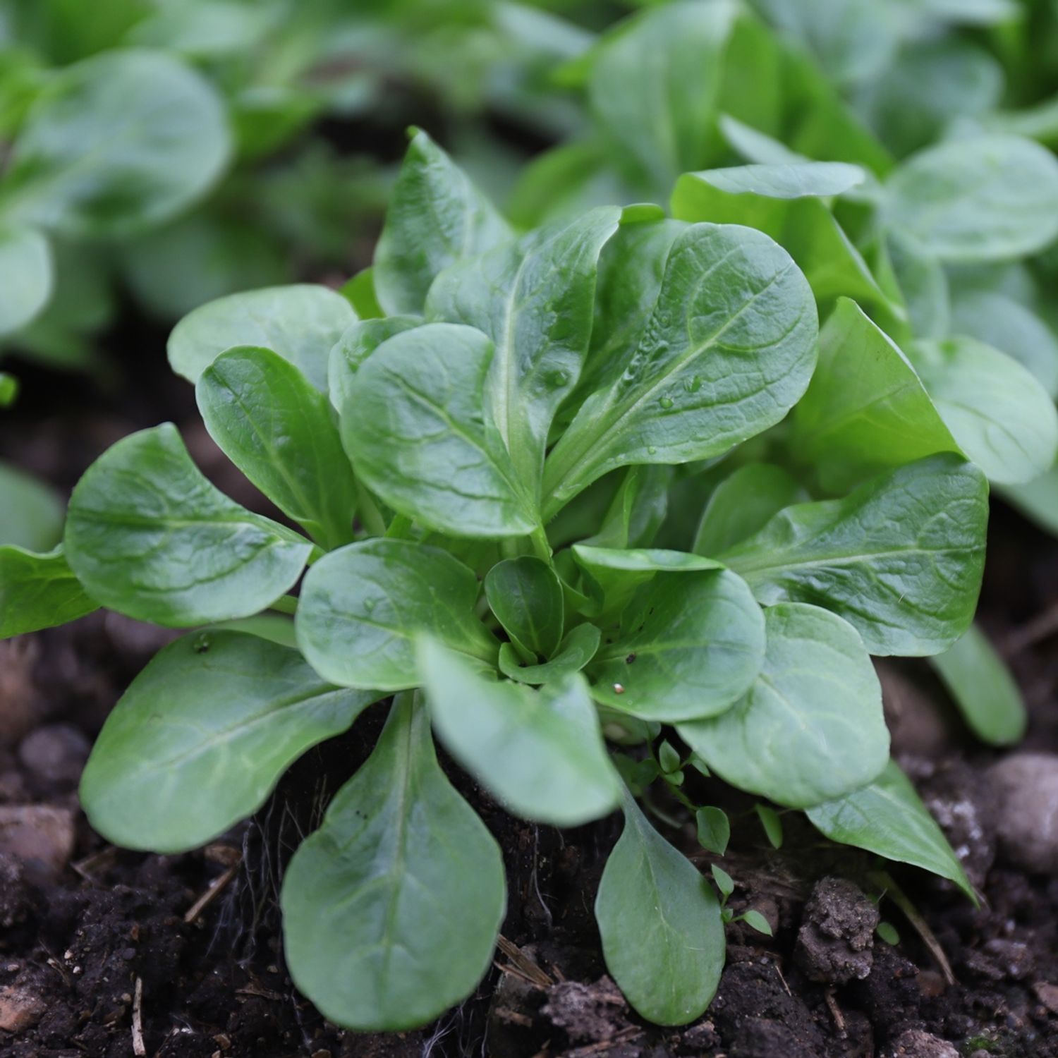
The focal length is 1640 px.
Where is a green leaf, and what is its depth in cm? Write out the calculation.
Location: (393, 892)
Edges: (374, 1028), (421, 708)
Size in the image = √((421 - 374)² + (1028 - 708)²) = 323 px
Physical size ≈ 4.0 cm
Depth = focal length × physical size / size in the image = 1640 × 4.0 / 323 = 20.3 cm
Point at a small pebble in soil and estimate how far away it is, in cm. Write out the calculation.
Location: (836, 933)
Edges: (833, 983), (841, 878)
Size in the image = √((841 - 833)² + (983 - 878)²) = 105 px
Physical size ≈ 1.4 cm
Depth = focal length × physical size / size in the image = 1640 × 1.4 / 105 = 21.9 cm
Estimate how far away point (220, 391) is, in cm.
22.0
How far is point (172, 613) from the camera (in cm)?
20.9
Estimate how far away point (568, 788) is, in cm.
17.6
